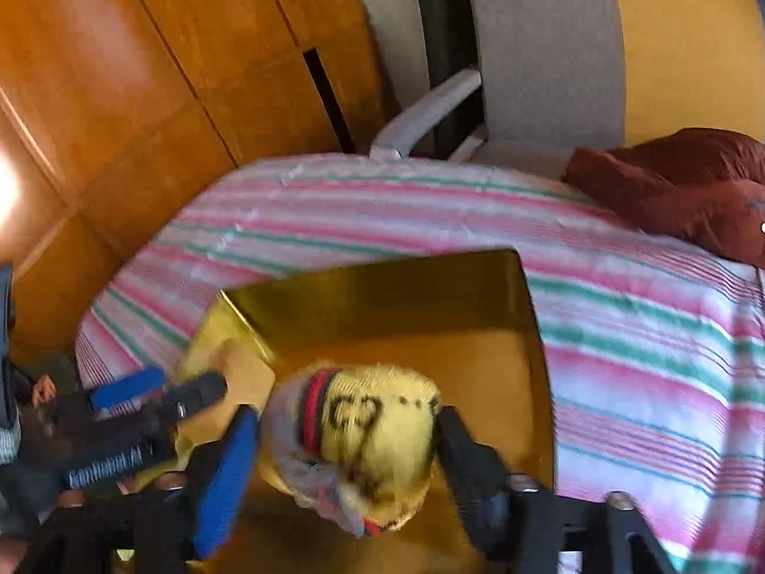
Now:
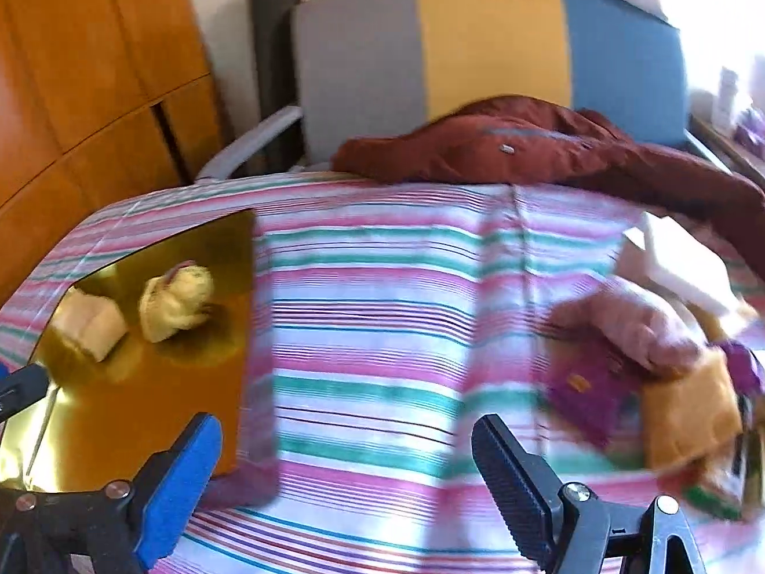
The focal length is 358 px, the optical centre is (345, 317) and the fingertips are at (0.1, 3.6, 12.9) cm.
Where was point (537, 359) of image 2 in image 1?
[757, 529]
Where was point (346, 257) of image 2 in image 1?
[616, 345]
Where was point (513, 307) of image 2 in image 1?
[754, 456]
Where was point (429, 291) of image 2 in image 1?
[696, 422]
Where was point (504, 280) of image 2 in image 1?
[751, 416]
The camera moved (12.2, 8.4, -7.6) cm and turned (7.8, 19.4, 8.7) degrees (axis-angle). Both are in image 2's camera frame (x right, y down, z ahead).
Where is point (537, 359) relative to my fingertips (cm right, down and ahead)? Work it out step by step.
Same point in image 1: (757, 529)
Lens distortion: too large to triangulate
Depth by eye: about 21.8 cm
Right of the camera: about 13.1 cm
Down from the camera: about 2.8 cm
From the fingertips = (right, down, depth) - fingertips = (13.1, 2.8, 21.8) - (0.1, 3.6, 12.9) = (13.0, -0.8, 8.9) cm
If I closed now, would that point be between the fingertips? no
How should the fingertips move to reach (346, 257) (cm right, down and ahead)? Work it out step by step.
Same point in image 1: (616, 345)
Lens distortion: too large to triangulate
Depth by eye: about 33.2 cm
Right of the camera = (x - centre x) * depth / focal length = (346 - 345) * 33.2 / 358 = 0.1 cm
Down from the camera = (y - centre y) * depth / focal length = (257 - 317) * 33.2 / 358 = -5.6 cm
From the fingertips = (right, down, depth) - fingertips = (0.1, -5.6, 33.2) - (0.1, 3.6, 12.9) = (0.0, -9.2, 20.3) cm
If I closed now, would that point be between the fingertips? no
